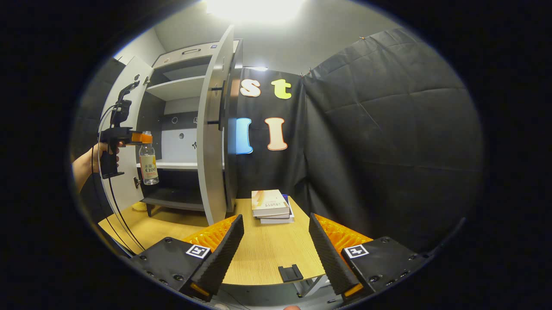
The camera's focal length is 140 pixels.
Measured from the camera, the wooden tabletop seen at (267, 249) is 411 mm away.
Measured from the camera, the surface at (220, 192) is 425 mm away.
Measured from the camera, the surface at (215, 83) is 292 mm away.
